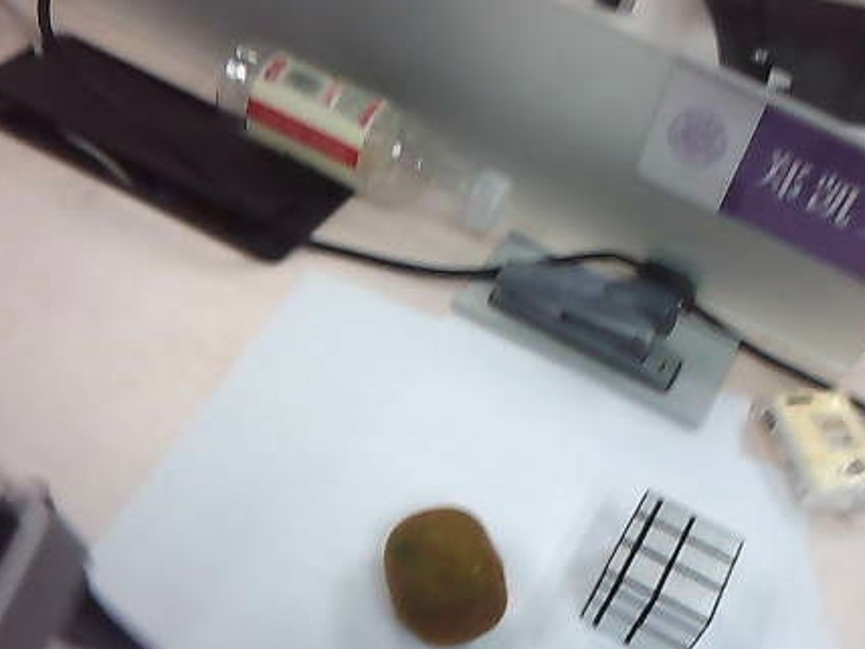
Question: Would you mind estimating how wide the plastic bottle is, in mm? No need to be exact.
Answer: Around 62 millimeters, I'd say.

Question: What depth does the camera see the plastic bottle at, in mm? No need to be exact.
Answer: Close to 616 millimeters.

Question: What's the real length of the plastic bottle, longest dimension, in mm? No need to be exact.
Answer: Somewhere around 208 millimeters.

